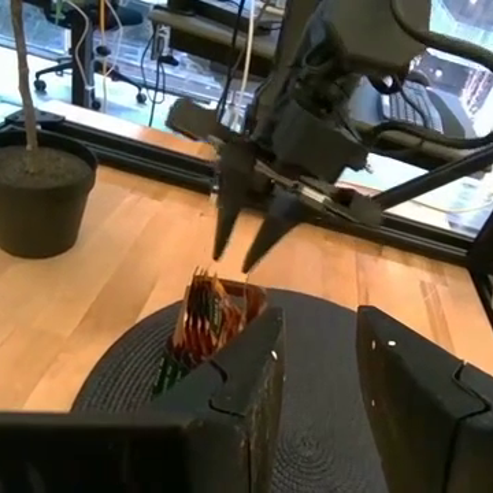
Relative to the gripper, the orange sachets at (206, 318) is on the left.
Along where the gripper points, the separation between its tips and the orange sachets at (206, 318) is 223 millimeters.
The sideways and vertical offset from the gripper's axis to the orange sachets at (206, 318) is 67 millimeters to the left and 119 millimeters down.
